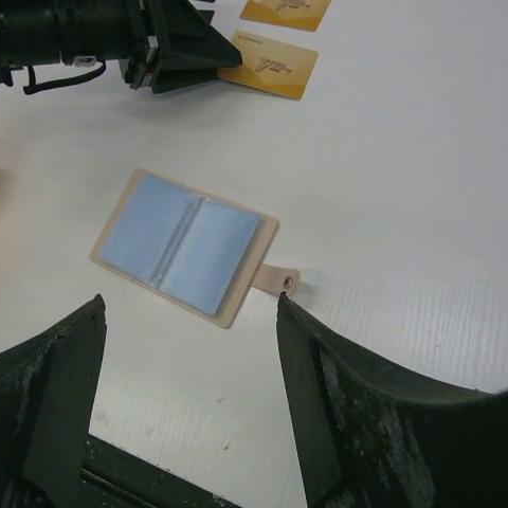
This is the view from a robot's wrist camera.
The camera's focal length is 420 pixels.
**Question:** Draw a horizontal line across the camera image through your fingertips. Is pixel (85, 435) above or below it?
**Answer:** below

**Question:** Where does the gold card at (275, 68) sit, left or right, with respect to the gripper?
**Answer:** right

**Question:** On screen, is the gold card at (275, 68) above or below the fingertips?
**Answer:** above

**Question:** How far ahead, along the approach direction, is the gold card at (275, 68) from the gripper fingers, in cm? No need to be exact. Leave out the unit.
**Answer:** 32

